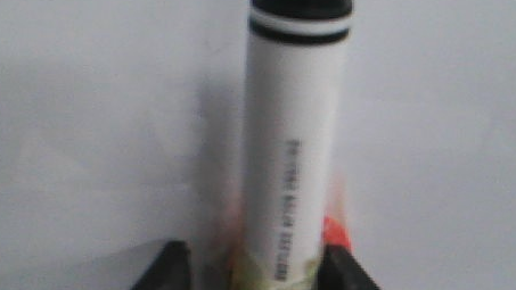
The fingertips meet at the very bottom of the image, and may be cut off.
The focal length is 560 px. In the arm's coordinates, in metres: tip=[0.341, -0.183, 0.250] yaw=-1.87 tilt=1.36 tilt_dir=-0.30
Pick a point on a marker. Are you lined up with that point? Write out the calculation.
Marker: pixel (300, 10)
Where the gripper would land, going straight down: (255, 283)
Error right in the picture ~ 0.001 m
Error up in the picture ~ -0.006 m (as if seen from straight overhead; perspective puts the point's pixel above the landing spot)
Picture right, in the arm's axes = (cos(yaw), sin(yaw)) = (cos(-1.87), sin(-1.87)) = (-0.295, -0.956)
Picture up, in the arm's axes = (-sin(yaw), cos(yaw)) = (0.956, -0.295)
Move = error right * picture right + error up * picture up = 0.001 * (-0.295, -0.956) + (-0.006) * (0.956, -0.295) = (-0.006, 0.001) m
New position = tip + move = (0.341, -0.183) + (-0.006, 0.001) = (0.335, -0.182) m
Length of the move = sqrt((-0.006)**2 + 0.001**2) = 0.006 m
Lined up (within 0.02 m)? 0.006 < 0.02, so yes
